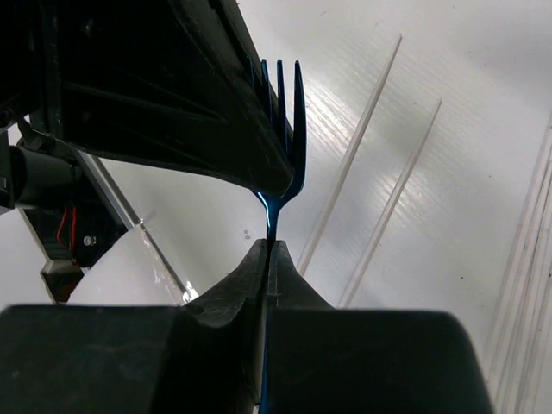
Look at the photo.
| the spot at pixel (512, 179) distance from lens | 24.0 cm. |
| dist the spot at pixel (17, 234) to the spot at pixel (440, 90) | 49.8 cm. |
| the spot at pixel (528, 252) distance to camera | 23.2 cm. |
